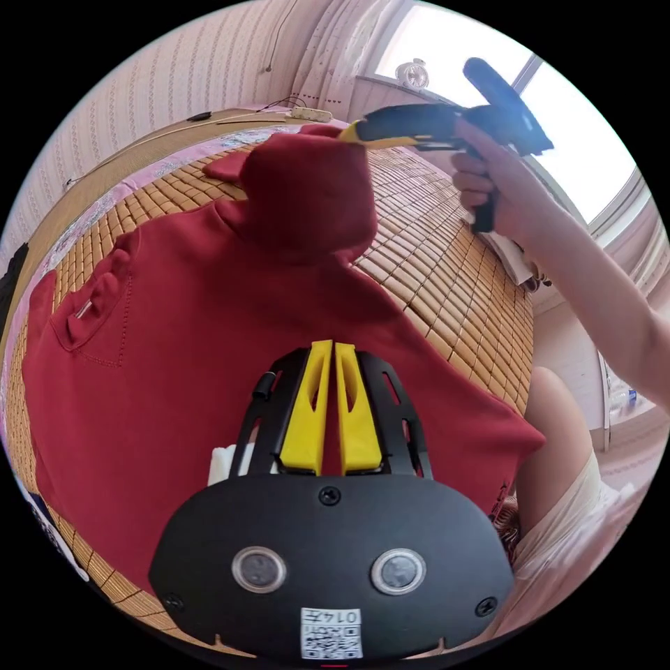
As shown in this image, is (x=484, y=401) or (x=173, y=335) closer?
(x=173, y=335)

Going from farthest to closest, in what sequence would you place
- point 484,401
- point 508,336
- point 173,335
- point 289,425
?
point 508,336
point 484,401
point 173,335
point 289,425

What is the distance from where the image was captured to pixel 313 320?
184 mm

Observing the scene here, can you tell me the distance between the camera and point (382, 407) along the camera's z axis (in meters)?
0.080

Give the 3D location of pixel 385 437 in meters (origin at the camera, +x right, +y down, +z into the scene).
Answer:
(0.018, 0.036, 0.068)

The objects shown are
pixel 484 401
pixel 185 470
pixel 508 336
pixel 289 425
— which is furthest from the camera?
pixel 508 336

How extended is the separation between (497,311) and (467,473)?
29.1 cm

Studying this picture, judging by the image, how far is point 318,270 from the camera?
7.69 inches

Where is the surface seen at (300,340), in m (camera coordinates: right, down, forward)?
(-0.033, -0.001, 0.175)

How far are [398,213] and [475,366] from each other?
30.4cm

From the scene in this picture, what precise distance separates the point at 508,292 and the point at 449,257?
0.193m

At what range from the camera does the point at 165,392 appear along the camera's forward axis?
130 mm

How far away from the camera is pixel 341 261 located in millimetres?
197

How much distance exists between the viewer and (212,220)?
19.7 centimetres

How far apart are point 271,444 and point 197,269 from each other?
206mm

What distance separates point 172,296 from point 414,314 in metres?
0.276

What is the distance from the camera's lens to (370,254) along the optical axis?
248mm

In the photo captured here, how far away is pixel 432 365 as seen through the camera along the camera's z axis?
0.196 metres

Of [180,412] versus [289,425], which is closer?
[289,425]

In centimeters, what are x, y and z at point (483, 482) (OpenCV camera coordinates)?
(17.8, 17.0, 16.2)

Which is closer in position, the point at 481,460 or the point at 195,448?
the point at 195,448

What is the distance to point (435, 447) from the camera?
0.167 metres
